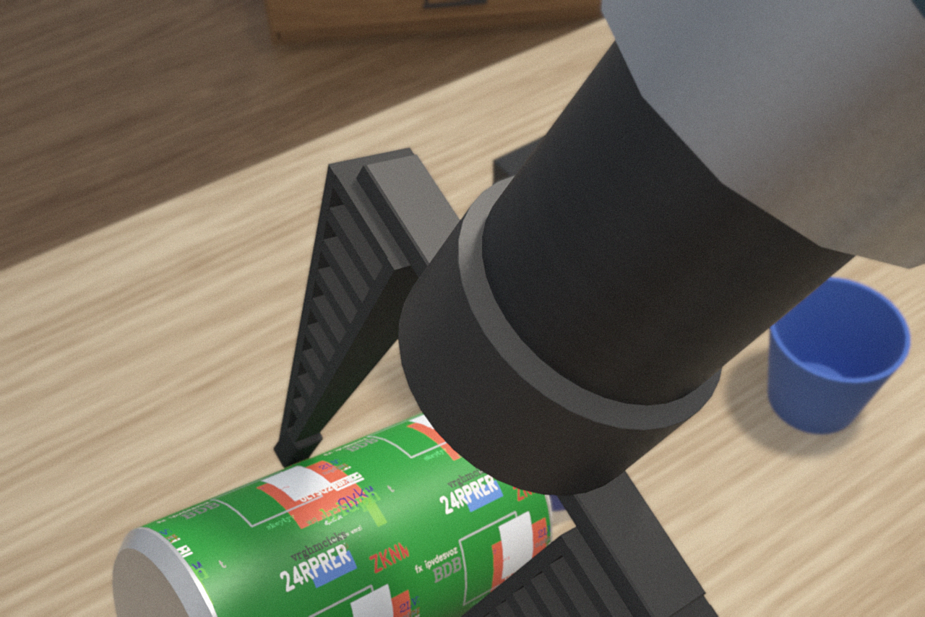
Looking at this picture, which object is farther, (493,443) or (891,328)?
(891,328)

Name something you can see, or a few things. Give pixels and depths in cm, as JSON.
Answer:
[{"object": "can", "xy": [339, 537], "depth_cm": 29.9}]

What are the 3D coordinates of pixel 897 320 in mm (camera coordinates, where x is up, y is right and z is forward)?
(-8, 279, 699)

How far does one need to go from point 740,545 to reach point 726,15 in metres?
0.58

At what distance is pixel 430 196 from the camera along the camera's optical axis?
263mm

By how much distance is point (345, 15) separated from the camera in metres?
2.34

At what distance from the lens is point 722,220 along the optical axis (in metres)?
0.17

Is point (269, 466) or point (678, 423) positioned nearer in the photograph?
point (678, 423)

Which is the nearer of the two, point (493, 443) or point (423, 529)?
point (493, 443)

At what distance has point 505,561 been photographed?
332 mm

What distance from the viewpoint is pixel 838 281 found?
71.8cm

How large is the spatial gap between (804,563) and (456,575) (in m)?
0.42

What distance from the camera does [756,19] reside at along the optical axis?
0.14 meters

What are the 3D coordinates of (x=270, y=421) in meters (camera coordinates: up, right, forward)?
(-0.077, -0.131, 0.745)

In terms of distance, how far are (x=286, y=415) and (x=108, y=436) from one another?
45.7 cm

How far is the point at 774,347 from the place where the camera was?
694 mm

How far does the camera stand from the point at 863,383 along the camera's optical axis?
66.6cm

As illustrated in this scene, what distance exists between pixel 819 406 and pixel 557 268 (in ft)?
1.81
